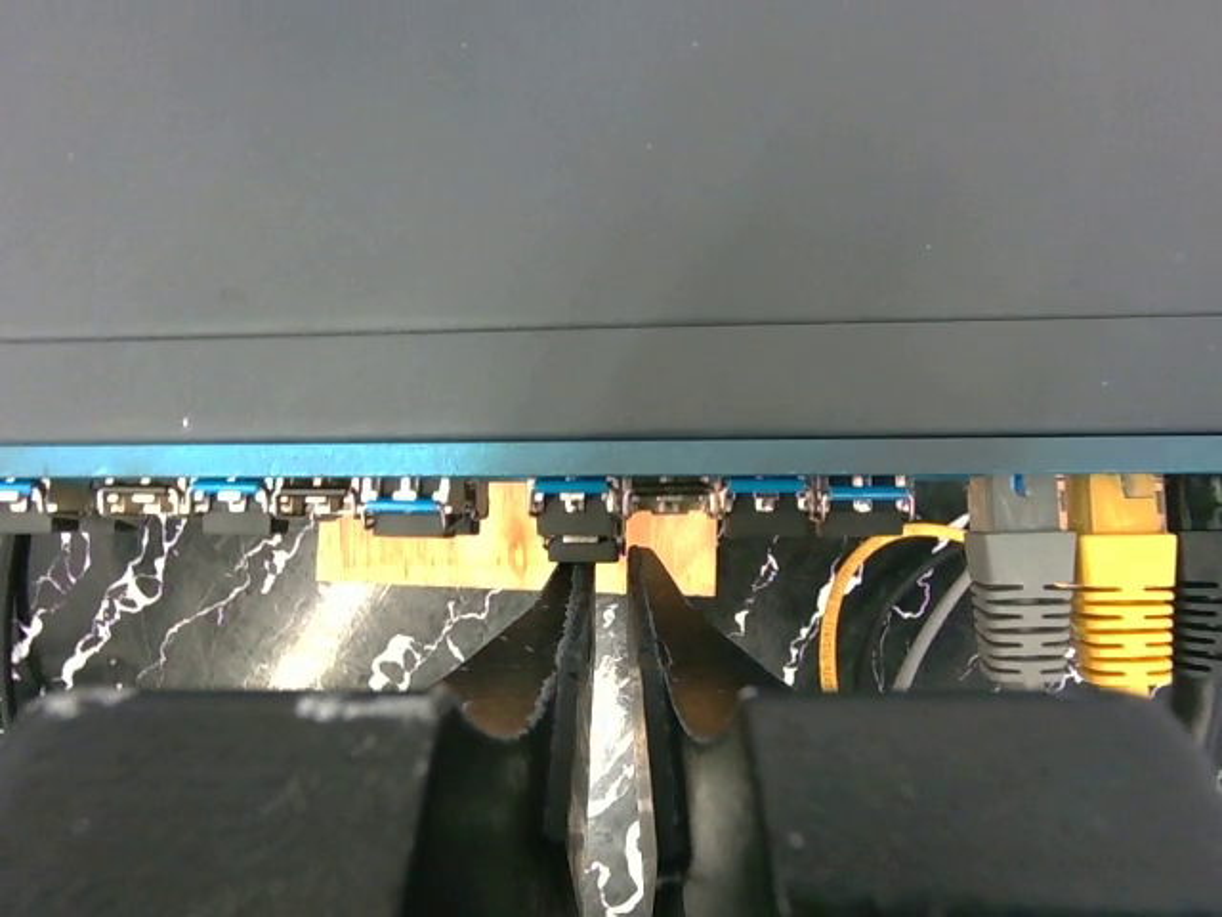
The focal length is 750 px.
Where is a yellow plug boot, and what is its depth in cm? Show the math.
Position in the image: (1127, 549)
Edge pixels: (1078, 585), (1173, 582)
Size in the image = sqrt((1173 - 1078)^2 + (585 - 582)^2) = 95 px
Real size: about 1.3 cm
Depth = focal length * real size / size in the image = 750 * 1.3 / 95 = 10.3 cm
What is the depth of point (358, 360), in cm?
10.8
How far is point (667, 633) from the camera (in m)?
0.100
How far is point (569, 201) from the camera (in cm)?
10.7
